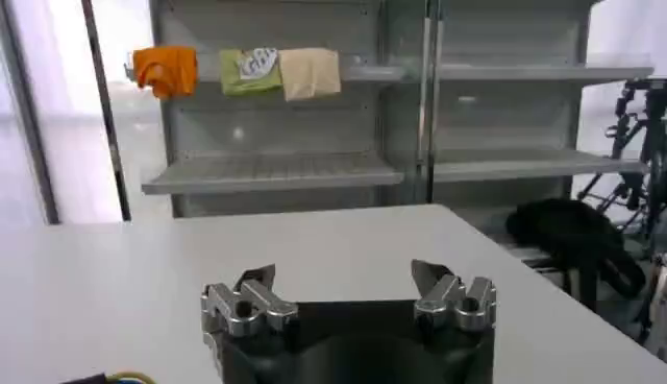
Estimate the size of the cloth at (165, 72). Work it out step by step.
Real span: about 18.4 cm
Opposite edges: (134, 72), (196, 72)
Apparent span = 196 - 134 = 62 px
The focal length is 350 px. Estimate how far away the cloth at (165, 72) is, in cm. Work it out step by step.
Distance = focal length * real span / apparent span = 350 * 18.4 / 62 = 103.9 cm
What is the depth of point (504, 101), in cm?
160.0
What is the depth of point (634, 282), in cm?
118.7
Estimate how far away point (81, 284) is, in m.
0.429
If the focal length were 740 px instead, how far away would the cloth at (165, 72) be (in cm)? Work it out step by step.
Distance = focal length * real span / apparent span = 740 * 18.4 / 62 = 219.6 cm
